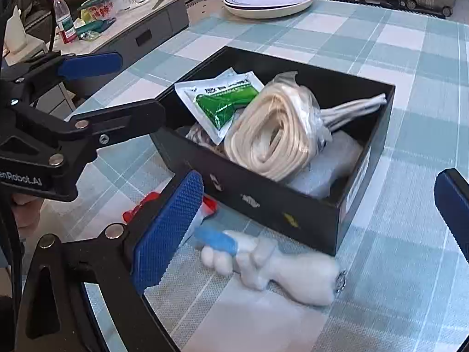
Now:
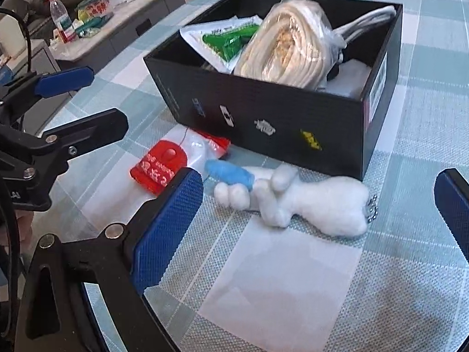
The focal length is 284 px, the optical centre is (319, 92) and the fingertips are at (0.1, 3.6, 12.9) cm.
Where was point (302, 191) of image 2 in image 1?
[280, 264]
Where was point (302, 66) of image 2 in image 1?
[288, 153]
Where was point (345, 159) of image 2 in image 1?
[321, 238]
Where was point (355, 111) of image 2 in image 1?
[331, 212]
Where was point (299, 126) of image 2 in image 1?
[281, 209]
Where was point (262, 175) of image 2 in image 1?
[245, 244]
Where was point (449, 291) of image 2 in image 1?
out of view
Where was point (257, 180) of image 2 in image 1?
[240, 252]
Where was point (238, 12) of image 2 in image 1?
[234, 64]
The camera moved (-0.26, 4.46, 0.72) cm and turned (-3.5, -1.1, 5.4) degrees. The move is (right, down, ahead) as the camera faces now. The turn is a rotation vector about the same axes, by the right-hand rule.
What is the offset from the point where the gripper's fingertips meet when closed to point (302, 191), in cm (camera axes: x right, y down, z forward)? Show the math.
In image 1: (280, 264)
Lens distortion: too large to triangulate
Depth: about 15.7 cm
Right of the camera: about -1.0 cm
Down from the camera: about 5.7 cm
From the fingertips = (right, down, depth) - fingertips = (-1.0, 5.7, 15.7) - (0.1, 3.6, 12.9) = (-1.1, 2.1, 2.8) cm
Between the fingers? no
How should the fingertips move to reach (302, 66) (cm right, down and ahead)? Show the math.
In image 1: (288, 153)
Lens distortion: small
Corrected for the turn = (288, 153) rotated by (3.5, 1.1, -5.4) degrees = (299, 137)
Parallax in y = 137 - 66 = 71 px
Pixels from centre = 137 - 92 = 45 px
Depth = (focal length * move down - pixels from centre * move ahead) / parallax = (284 * 4.46 - 45 * 0.72) / 71 = (1266.64 - 32.4) / 71 = 1234.24 / 71 = 17.4 cm
Right of the camera = (x - centre x) * depth / focal length = (302 - 319) * 17.4 / 284 = -1.0 cm
Down from the camera = (y - centre y) * depth / focal length = (66 - 92) * 17.4 / 284 = -1.6 cm
From the fingertips = (right, down, depth) - fingertips = (-1.0, -1.6, 17.4) - (0.1, 3.6, 12.9) = (-1.1, -5.2, 4.5) cm
Between the fingers? no
